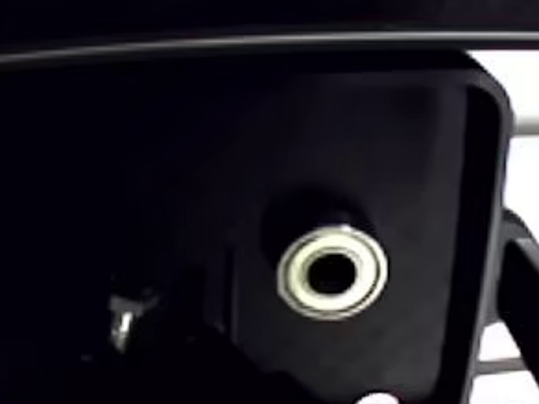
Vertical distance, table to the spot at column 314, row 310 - 1.5cm
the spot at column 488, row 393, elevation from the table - 0.0cm
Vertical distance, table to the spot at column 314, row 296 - 1.6cm
